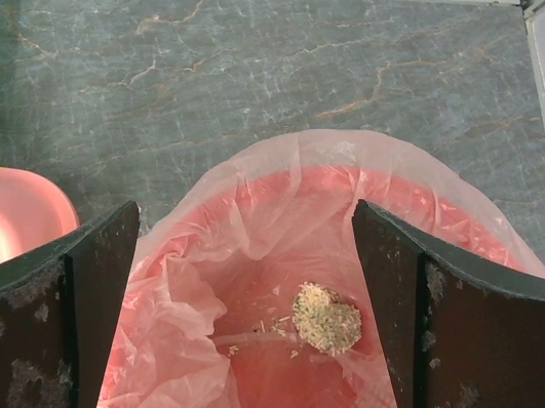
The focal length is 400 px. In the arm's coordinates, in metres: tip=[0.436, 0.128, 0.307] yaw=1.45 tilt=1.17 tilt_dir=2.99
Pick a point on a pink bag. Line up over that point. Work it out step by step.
Pink bag: at (262, 228)
Where the gripper would land: (236, 233)
Error right in the picture ≈ 0.016 m
Error up in the picture ≈ 0.006 m
Picture right, in the arm's axes = (cos(yaw), sin(yaw)) = (cos(1.45), sin(1.45)) = (0.121, 0.993)
Picture up, in the arm's axes = (-sin(yaw), cos(yaw)) = (-0.993, 0.121)
Move = error right · picture right + error up · picture up = 0.016 · (0.121, 0.993) + 0.006 · (-0.993, 0.121) = (-0.004, 0.017) m
Goal = tip + move = (0.436, 0.128) + (-0.004, 0.017) = (0.432, 0.145) m
Distance to move = √((-0.004)² + 0.017²) = 0.017 m
Lined up before moving (within 0.02 m)? 0.017 < 0.02, so yes
